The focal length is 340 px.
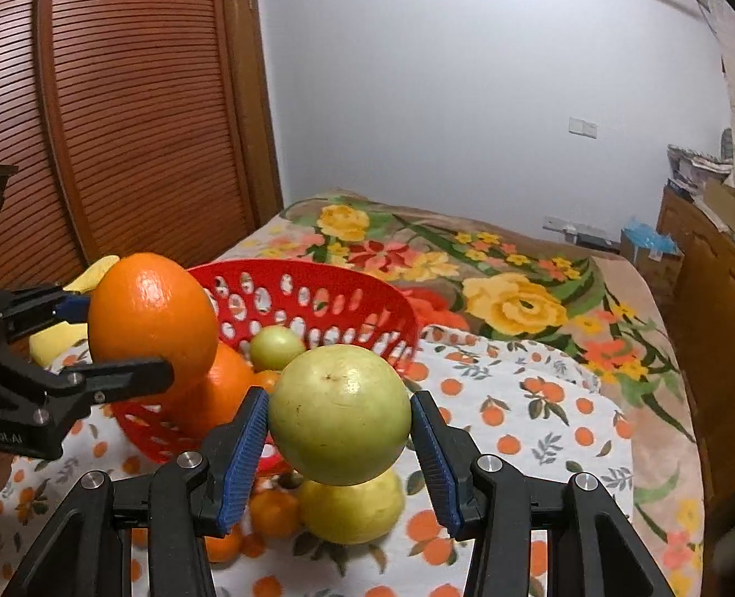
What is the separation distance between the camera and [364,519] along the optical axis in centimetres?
16.5

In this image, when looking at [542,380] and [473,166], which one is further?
[473,166]

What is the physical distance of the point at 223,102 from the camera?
1.05m

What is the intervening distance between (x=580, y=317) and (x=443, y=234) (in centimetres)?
58.6

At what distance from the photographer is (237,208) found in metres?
1.26

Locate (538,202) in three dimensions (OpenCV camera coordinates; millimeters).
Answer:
(1036, -573, 1815)

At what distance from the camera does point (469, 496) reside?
2.76 inches

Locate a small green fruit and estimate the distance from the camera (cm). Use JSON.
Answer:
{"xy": [276, 347], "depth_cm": 29.7}

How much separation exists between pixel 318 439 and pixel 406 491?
0.536ft

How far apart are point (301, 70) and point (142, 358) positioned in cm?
231.4

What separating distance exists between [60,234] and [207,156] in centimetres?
60.0

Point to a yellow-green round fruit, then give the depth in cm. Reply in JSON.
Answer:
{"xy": [340, 413], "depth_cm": 10.0}

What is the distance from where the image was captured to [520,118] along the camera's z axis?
1579mm

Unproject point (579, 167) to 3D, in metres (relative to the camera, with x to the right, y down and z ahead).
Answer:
(1.230, -0.749, 1.580)

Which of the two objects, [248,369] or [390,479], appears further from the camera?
[248,369]

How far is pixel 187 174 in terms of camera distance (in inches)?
39.05

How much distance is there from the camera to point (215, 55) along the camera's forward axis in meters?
0.93

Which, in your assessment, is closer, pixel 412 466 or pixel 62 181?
pixel 412 466

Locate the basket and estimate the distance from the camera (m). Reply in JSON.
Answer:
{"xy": [347, 294], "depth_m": 0.318}

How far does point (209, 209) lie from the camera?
1.13 meters
